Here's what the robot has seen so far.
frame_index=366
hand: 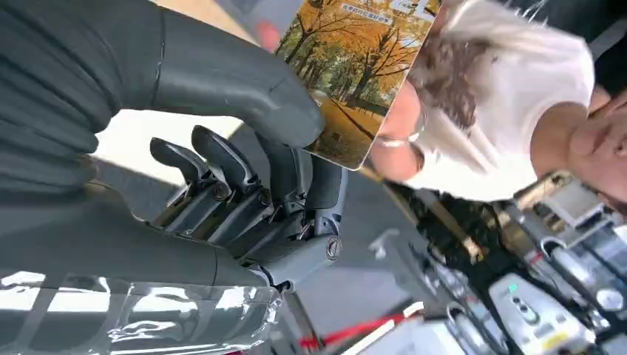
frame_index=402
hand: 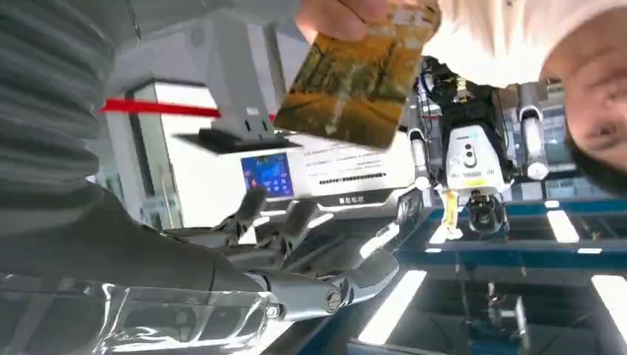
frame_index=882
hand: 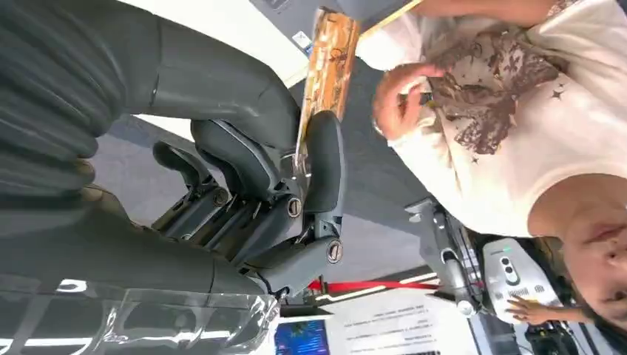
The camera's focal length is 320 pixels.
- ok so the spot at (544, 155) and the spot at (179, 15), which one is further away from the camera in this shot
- I think the spot at (544, 155).
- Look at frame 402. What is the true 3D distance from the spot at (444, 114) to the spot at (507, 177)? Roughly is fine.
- Looks like 0.48 m.
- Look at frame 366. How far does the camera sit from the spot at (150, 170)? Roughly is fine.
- It's about 0.53 m away.
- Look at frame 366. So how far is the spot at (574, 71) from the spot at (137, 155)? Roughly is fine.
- The distance is about 0.74 m.
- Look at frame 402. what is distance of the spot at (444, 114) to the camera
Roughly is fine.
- Around 1.78 m.
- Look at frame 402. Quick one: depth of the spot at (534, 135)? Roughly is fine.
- 1.52 m from the camera.
